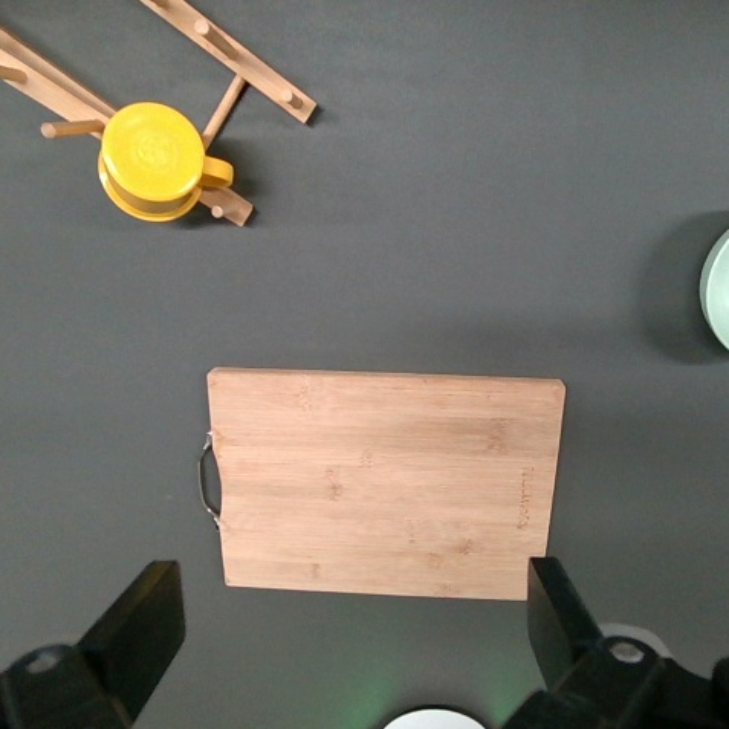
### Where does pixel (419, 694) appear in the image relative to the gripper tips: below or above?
Below

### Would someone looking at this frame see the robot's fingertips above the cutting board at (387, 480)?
No

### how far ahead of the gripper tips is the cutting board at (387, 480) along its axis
Approx. 15.9 inches

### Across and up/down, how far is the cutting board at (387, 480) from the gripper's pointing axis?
0.1 inches to the right / 3.1 inches down

